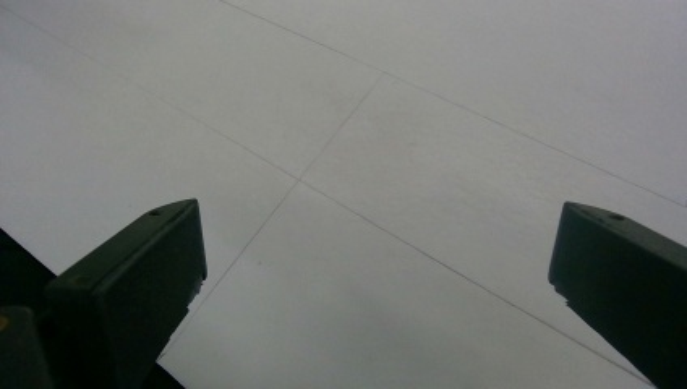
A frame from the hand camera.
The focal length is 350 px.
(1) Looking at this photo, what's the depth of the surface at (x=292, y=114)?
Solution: 0.215 m
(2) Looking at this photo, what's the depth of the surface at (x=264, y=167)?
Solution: 0.200 m
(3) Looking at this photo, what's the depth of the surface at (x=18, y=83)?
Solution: 0.234 m
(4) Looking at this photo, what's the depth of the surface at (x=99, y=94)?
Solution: 0.228 m
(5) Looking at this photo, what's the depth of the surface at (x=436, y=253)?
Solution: 0.175 m
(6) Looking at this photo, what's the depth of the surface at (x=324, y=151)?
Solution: 0.203 m
